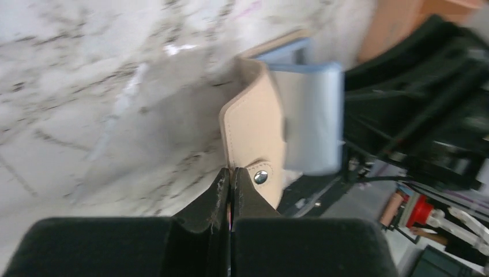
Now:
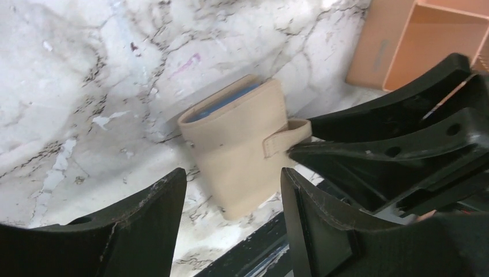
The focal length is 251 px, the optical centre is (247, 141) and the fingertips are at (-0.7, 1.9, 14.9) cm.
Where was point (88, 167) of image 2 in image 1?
[153, 98]
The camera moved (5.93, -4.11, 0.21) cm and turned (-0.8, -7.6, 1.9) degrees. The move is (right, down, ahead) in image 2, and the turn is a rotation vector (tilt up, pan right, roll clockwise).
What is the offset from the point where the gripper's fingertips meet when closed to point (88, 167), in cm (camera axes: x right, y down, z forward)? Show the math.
Match in image 1: (153, 98)
Lens distortion: small
Corrected for the turn = (153, 98) rotated by (0.8, 7.6, -1.9) degrees = (188, 99)
Parallax in x = 188 - 88 = 100 px
Pixels from centre = 188 - 247 = -59 px
Depth = (focal length × move right - pixels from centre × move ahead) / parallax = (251 × 5.93 - (-59) × 0.21) / 100 = (1488.43 - (-12.39)) / 100 = 1500.82 / 100 = 15.0 cm
Right of the camera = (x - centre x) × depth / focal length = (88 - 247) × 15.0 / 251 = -9.5 cm
Down from the camera = (y - centre y) × depth / focal length = (167 - 141) × 15.0 / 251 = 1.6 cm
Offset = (right, down, depth) - fingertips = (-9.5, 1.6, 15.0) - (-0.7, 1.9, 14.9) = (-8.8, -0.3, 0.1) cm
Between the fingers? no
